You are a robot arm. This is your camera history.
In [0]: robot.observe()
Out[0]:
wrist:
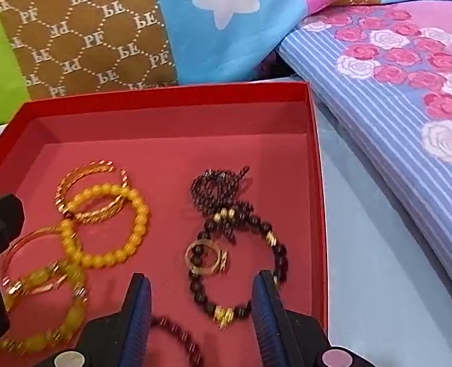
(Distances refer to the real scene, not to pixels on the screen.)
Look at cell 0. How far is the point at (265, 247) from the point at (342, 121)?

About 11.4 cm apart.

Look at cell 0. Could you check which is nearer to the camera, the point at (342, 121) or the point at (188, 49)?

That would be the point at (342, 121).

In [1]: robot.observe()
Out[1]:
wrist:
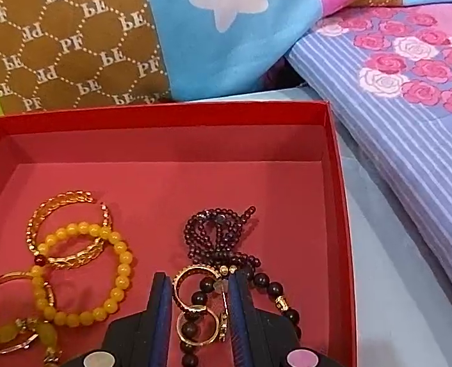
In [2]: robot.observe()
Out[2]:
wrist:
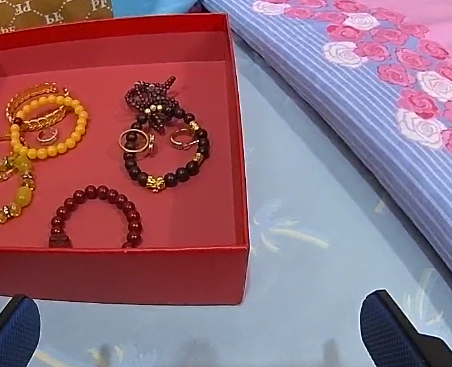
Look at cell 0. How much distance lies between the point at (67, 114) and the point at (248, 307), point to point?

About 22.4 cm.

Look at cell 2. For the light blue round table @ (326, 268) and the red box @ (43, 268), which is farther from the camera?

The light blue round table is the farther one.

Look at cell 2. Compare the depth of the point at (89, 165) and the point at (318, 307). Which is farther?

That would be the point at (89, 165).

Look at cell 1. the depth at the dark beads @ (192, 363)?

I'd say 17.2 cm.

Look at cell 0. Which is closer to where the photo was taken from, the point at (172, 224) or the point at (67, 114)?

That would be the point at (172, 224).

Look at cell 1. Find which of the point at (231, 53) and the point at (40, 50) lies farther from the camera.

The point at (231, 53).

